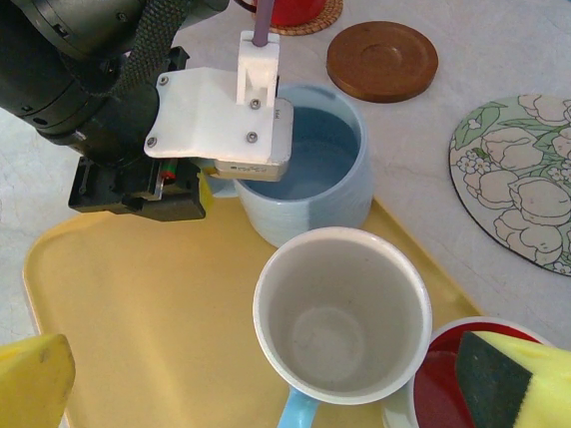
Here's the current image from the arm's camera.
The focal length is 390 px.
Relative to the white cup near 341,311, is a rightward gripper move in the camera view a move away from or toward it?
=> toward
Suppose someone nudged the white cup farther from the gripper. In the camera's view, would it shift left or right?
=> right
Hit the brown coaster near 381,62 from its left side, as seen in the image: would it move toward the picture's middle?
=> no
